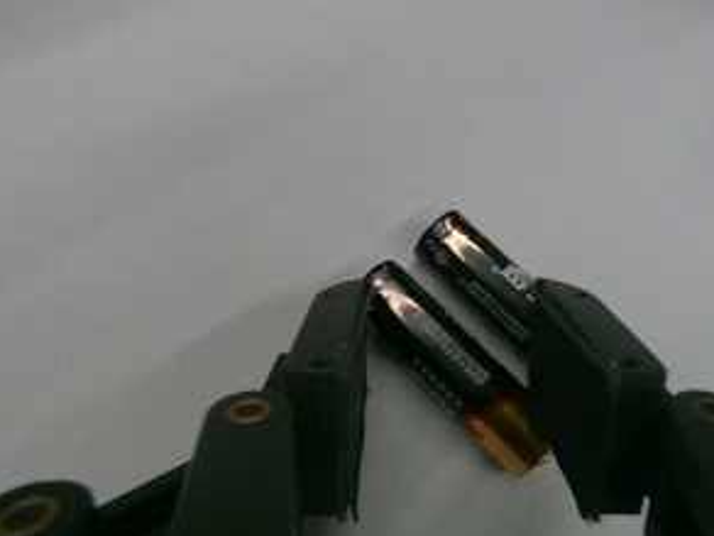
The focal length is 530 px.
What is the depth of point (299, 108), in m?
0.140
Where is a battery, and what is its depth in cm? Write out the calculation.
Position in the image: (451, 365)
Endpoints: (368, 281), (546, 460)
Apparent span = sqrt((546 - 368)^2 + (460 - 281)^2) = 252 px
Actual span: about 4.8 cm
Depth = focal length * actual span / apparent span = 530 * 4.8 / 252 = 10.1 cm
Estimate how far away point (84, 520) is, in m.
0.053
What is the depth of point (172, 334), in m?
0.109
